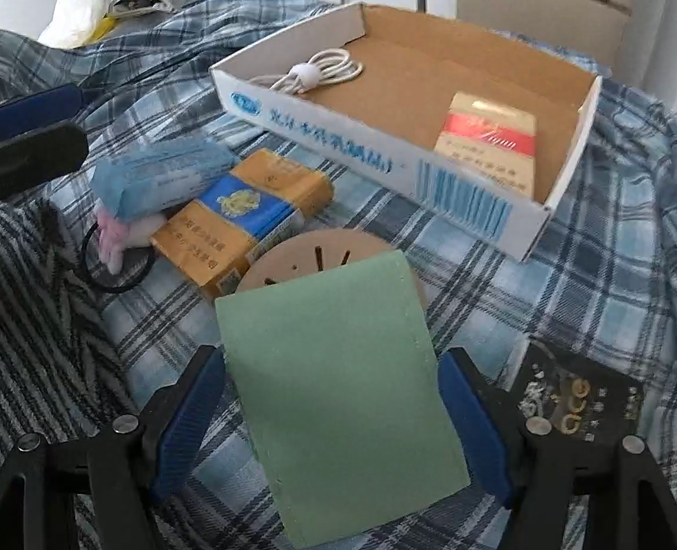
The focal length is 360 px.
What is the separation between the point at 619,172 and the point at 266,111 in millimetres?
251

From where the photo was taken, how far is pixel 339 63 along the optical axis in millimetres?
275

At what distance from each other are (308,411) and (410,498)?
49 mm

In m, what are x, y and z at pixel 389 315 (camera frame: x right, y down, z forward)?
(0.018, 0.014, 0.126)

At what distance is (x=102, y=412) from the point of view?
119 mm

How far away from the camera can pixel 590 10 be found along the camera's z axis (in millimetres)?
600

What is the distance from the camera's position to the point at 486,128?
0.611 feet

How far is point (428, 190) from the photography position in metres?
0.17

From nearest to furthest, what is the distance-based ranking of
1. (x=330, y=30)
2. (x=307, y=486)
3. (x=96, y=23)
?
(x=307, y=486), (x=330, y=30), (x=96, y=23)

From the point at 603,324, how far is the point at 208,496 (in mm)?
194

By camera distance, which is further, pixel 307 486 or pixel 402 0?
pixel 402 0

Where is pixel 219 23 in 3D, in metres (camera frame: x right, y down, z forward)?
(-0.144, -0.305, 0.348)

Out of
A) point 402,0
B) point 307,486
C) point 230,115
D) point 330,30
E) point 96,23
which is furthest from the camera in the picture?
point 402,0

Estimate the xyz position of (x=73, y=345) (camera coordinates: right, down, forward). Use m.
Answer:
(-0.125, 0.035, 0.136)

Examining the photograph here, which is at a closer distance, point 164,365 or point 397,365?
point 397,365

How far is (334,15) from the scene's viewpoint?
0.28m

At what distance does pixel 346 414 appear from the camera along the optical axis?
0.11 m

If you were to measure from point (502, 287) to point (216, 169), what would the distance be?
16.4 cm

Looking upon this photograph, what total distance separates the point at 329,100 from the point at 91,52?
317mm

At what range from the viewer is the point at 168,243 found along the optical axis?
0.541ft

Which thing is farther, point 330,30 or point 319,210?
point 330,30

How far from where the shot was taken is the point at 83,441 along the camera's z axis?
2.63 inches

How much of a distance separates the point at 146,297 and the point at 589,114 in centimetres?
27.7
